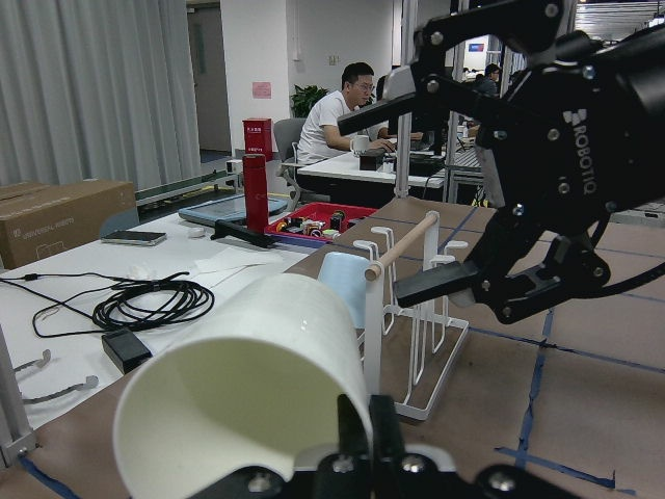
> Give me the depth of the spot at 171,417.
~6.9 inches
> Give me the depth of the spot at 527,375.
~24.4 inches
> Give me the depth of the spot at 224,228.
~52.5 inches
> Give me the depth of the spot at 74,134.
~138.9 inches
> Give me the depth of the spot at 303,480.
~4.5 inches
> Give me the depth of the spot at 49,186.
~118.6 inches
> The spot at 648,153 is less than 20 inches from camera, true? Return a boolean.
True
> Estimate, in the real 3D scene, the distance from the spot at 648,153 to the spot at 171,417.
~8.5 inches
